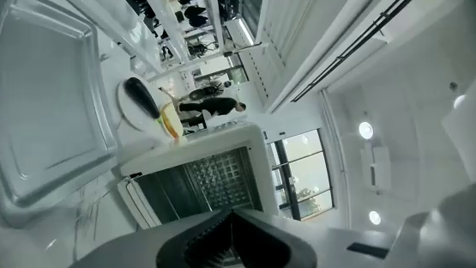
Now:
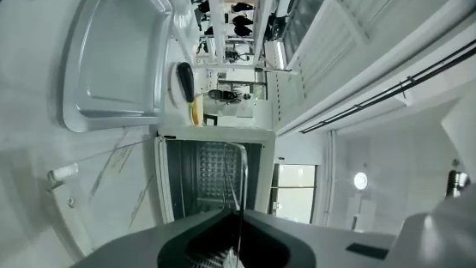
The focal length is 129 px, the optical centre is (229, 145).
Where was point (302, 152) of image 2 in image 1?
[300, 120]
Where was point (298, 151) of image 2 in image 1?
[296, 120]
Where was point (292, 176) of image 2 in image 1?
[298, 147]
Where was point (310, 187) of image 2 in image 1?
[319, 152]
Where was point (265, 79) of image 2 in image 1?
[240, 61]
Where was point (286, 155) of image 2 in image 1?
[286, 129]
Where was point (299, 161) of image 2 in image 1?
[300, 130]
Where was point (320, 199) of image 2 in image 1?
[332, 160]
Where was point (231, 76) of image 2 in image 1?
[205, 69]
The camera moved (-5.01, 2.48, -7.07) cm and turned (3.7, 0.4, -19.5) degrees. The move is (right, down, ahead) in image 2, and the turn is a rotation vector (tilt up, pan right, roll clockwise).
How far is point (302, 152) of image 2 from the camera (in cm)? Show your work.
In image 1: (300, 120)
Lens distortion: too large to triangulate
Estimated depth: about 457.5 cm
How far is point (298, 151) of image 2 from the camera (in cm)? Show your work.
In image 1: (296, 120)
Lens distortion: too large to triangulate
Estimated depth: about 458.3 cm
